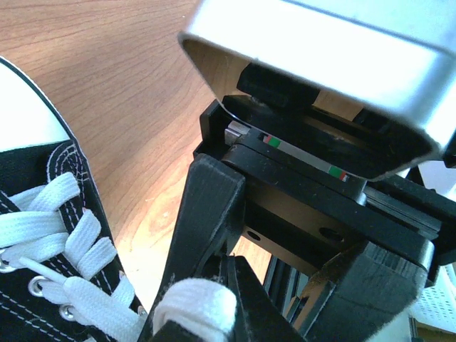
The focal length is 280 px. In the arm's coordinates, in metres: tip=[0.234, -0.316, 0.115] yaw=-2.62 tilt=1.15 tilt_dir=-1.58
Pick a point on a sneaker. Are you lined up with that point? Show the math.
Sneaker: at (67, 291)
Spot straight below the gripper: (87, 287)
Gap right in the picture ≈ -0.031 m
Gap up in the picture ≈ -0.006 m
Picture right, in the arm's axes = (cos(yaw), sin(yaw)) = (cos(-2.62), sin(-2.62)) = (-0.867, -0.498)
Picture up, in the arm's axes = (-sin(yaw), cos(yaw)) = (0.498, -0.867)
Move = gap right × picture right + gap up × picture up = -0.031 × (-0.867, -0.498) + (-0.006) × (0.498, -0.867) = (0.024, 0.021) m
New position = tip + move = (0.234, -0.316) + (0.024, 0.021) = (0.258, -0.295) m
Distance to move = √(0.024² + 0.021²) = 0.032 m
Lined up (within 0.02 m)? 0.032 ≥ 0.02, so no
